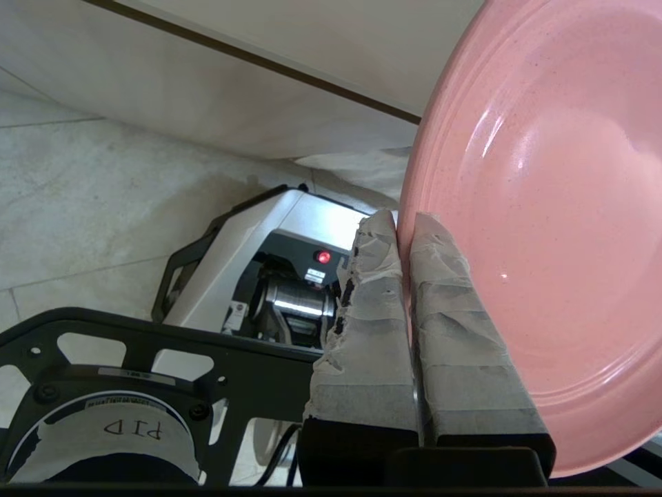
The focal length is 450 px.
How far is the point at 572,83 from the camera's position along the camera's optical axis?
0.514 feet

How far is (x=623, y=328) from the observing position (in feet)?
0.634

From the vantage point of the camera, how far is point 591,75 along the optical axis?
0.157m

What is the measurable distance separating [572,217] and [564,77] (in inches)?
2.15

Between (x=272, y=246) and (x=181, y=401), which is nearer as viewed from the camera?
(x=181, y=401)

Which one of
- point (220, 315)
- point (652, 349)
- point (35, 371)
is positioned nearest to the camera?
point (652, 349)

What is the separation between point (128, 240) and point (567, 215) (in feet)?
3.363

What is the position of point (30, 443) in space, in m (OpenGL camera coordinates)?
(-0.138, -0.090, -0.214)

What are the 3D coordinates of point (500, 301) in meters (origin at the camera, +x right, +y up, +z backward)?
(0.068, -0.021, -0.174)

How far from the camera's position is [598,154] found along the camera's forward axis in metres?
0.171

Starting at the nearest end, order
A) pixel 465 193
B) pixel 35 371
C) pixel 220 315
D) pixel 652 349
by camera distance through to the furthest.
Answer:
pixel 465 193, pixel 652 349, pixel 35 371, pixel 220 315

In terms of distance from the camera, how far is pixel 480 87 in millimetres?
139

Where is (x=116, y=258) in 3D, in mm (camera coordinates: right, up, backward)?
(-476, -23, -1038)

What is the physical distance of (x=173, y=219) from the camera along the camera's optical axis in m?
1.064

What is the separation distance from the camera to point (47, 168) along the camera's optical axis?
0.970 m

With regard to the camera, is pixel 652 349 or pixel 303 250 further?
pixel 303 250

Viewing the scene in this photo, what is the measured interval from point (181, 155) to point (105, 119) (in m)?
0.164

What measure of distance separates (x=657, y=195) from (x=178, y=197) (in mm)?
1009

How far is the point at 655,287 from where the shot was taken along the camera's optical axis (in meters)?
0.193

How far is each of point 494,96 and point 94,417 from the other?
22.2cm

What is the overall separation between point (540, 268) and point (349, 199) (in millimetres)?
937

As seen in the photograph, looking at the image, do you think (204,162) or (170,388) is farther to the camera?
(204,162)

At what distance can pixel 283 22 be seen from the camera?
242 millimetres
